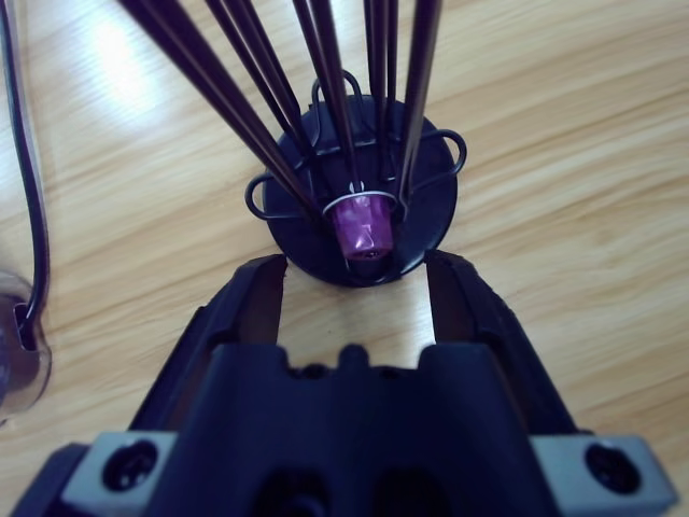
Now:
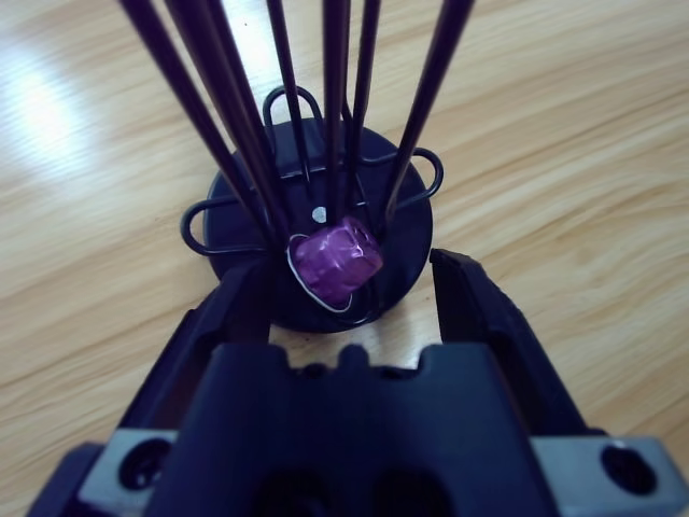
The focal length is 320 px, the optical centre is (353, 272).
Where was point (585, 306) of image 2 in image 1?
[594, 284]
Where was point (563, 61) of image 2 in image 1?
[619, 33]
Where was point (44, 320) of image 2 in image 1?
[146, 258]
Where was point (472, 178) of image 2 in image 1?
[503, 155]
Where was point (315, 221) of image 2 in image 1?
[352, 193]
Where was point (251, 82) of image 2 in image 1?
[305, 58]
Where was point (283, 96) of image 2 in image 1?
hidden
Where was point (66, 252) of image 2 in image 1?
[160, 207]
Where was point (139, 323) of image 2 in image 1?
[214, 266]
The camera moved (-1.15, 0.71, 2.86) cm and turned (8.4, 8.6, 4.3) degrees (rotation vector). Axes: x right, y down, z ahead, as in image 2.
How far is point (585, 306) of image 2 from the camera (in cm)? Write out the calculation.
Match in image 1: (594, 284)
Lens distortion: small
Without the rotation = (594, 284) rotated by (-8.4, -8.6, -4.3) degrees = (530, 313)
Shift in x = 530 - 585 = -55 px
Pixels from centre = 530 - 353 = 177 px
Depth = (focal length * move right - pixels from centre * move ahead) / shift = (320 * (-1.15) - 177 * 2.86) / (-55) = (-368 - 506.22) / (-55) = -874.22 / (-55) = 15.9 cm
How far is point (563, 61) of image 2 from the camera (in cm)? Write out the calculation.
Match in image 1: (619, 33)
Lens distortion: too large to triangulate
Depth ~ 19.4 cm
